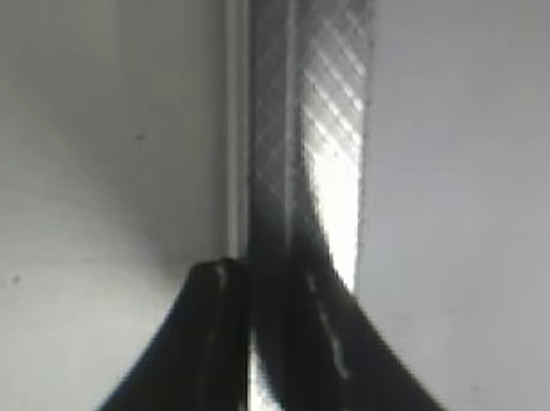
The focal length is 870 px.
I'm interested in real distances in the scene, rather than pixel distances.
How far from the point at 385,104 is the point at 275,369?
4.1 cm

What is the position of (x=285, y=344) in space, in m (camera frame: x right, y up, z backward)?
(0.001, -0.018, -0.119)

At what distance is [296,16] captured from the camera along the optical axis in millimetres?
106

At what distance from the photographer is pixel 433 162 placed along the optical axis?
0.122 metres

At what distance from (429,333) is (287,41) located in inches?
2.11

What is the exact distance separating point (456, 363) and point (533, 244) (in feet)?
0.074

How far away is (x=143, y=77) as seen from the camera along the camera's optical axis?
11.0 cm

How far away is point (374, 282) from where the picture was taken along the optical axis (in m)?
0.130

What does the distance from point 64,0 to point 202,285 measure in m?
0.039

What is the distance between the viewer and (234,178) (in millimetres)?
119

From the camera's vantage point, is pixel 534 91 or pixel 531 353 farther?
pixel 531 353

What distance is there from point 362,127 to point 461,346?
0.043 m

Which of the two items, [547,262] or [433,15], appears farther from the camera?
[547,262]

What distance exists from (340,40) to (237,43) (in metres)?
0.013

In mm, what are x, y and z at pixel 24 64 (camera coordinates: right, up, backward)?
(-31, 17, -106)

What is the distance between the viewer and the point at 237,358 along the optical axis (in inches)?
4.18

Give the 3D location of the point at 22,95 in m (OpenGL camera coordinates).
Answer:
(-0.032, 0.014, -0.108)

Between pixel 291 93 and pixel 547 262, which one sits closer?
pixel 291 93

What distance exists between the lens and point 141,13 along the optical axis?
106mm

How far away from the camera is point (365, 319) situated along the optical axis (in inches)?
4.04

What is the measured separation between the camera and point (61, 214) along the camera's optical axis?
117mm
